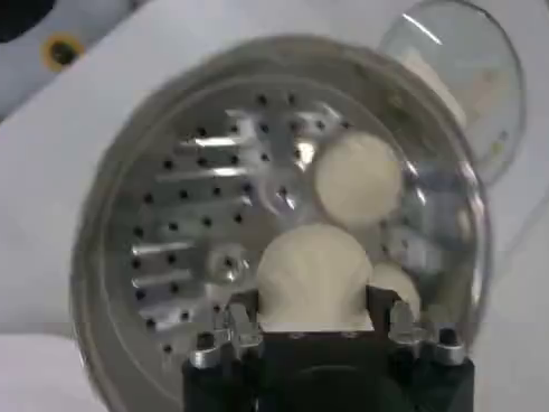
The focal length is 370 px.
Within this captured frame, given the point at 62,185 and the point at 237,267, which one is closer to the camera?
the point at 237,267

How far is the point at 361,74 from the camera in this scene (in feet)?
0.88

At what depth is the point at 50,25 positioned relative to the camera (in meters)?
0.81

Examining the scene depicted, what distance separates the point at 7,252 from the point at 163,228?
209mm

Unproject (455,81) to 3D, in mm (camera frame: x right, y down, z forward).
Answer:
(266, -183, 520)

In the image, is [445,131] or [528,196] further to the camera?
[528,196]

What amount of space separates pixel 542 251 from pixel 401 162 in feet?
1.20

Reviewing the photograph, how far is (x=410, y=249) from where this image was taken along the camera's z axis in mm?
335

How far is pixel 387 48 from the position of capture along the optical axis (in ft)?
1.59

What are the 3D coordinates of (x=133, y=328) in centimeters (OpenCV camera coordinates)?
(-10.3, 9.0, 27.1)

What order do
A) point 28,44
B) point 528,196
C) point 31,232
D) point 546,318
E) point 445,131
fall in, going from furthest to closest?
point 28,44 > point 528,196 > point 546,318 > point 31,232 > point 445,131

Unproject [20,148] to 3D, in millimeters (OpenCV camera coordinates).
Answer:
(-250, -57, 373)

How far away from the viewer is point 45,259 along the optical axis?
1.253ft

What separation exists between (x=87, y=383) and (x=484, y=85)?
1.987 feet

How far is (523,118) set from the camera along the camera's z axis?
1.849ft

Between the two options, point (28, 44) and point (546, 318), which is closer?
point (546, 318)

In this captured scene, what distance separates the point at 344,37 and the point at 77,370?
1.610ft

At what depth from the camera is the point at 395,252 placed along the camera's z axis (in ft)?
1.09

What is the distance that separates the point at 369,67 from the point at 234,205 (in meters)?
0.14

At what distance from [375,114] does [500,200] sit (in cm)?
37.3

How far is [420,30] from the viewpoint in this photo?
50.0cm

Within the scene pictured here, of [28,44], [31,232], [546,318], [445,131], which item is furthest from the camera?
[28,44]

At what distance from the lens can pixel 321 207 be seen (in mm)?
308
